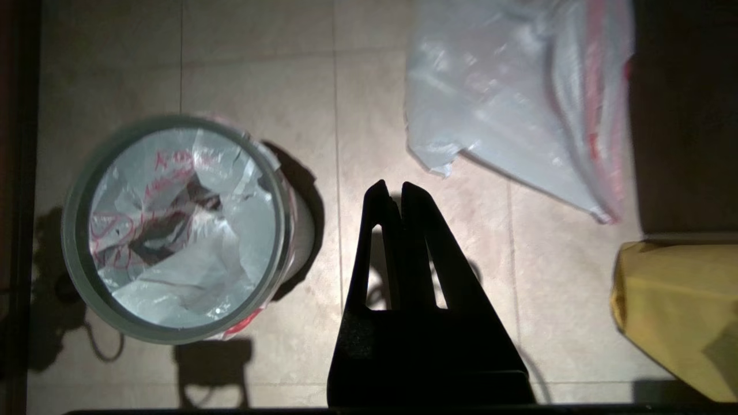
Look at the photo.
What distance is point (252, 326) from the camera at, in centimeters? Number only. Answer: 67.7
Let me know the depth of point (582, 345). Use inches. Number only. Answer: 24.5
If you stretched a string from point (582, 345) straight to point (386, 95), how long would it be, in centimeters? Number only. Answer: 55.4
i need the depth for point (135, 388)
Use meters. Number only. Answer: 0.683
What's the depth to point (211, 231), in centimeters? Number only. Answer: 46.3
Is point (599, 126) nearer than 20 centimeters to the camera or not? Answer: no
